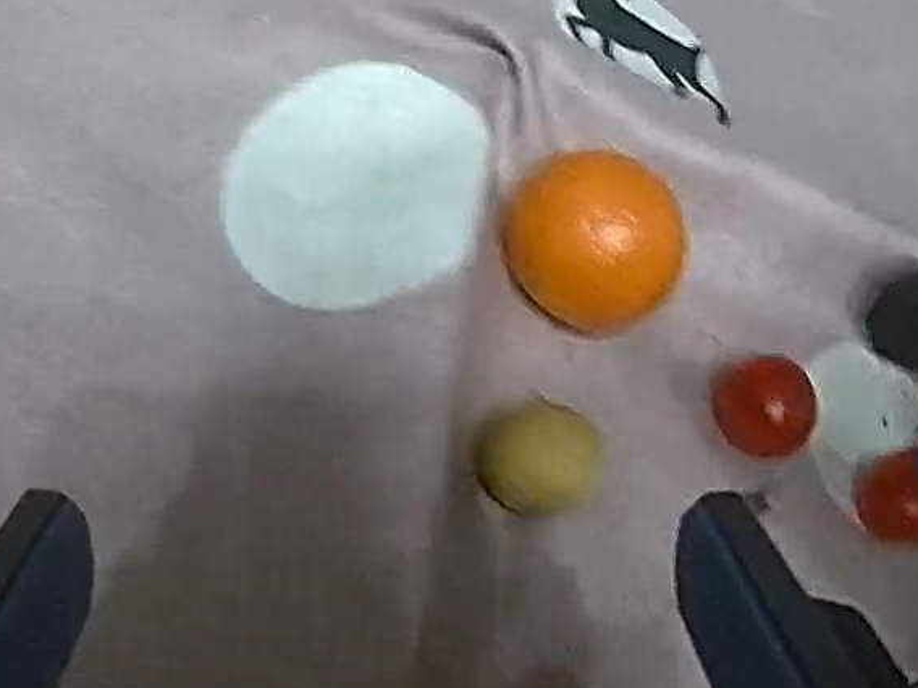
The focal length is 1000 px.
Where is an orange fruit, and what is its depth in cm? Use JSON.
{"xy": [589, 226], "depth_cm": 23.2}
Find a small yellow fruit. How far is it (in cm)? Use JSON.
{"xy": [535, 453], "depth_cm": 20.9}
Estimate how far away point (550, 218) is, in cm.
23.7
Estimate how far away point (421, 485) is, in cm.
17.9
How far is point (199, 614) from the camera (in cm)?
16.7
